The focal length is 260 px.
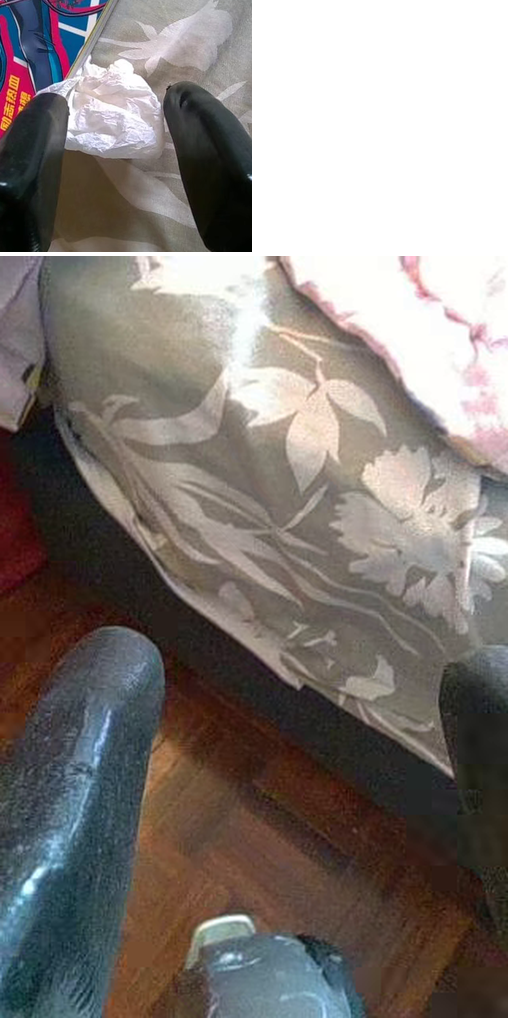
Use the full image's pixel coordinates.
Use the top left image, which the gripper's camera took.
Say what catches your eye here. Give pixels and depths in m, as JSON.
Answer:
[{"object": "crumpled white tissue", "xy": [111, 115], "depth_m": 0.109}]

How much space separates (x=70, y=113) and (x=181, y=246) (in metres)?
0.08

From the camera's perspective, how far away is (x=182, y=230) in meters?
0.12

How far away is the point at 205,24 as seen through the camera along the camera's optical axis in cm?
12.8

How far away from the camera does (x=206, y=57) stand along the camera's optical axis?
0.12 meters

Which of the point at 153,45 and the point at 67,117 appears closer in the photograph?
the point at 67,117

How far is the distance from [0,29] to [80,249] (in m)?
0.12

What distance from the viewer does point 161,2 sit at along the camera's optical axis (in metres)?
0.13

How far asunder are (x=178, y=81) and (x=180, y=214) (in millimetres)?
62

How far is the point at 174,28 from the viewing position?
0.421 feet

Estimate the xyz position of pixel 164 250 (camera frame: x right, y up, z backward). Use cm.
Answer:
(1.8, -6.0, -12.4)

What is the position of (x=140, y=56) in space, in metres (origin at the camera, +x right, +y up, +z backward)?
(0.007, 0.033, -0.126)

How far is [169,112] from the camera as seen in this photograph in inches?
4.30

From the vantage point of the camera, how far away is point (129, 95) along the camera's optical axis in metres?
0.11

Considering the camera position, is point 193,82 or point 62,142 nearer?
point 62,142

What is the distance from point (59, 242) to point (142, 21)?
0.410 ft

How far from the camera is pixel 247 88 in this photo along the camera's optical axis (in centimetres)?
12.3

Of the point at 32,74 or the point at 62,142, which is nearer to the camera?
the point at 62,142
